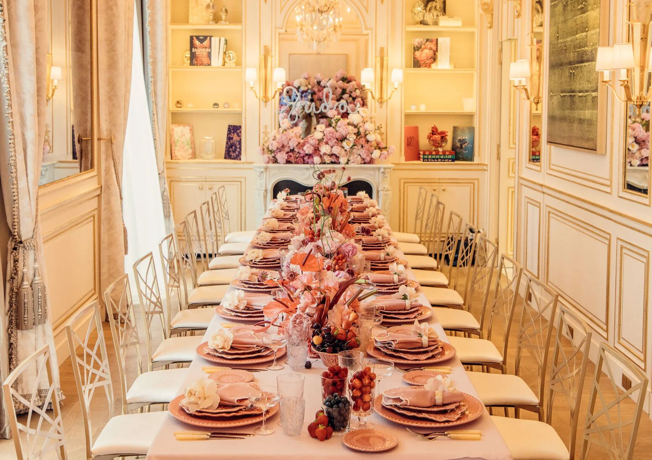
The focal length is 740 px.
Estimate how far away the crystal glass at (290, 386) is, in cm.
197.8
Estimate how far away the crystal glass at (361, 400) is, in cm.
206.6
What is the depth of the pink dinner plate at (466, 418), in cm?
209.6
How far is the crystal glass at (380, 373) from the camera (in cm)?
218.0
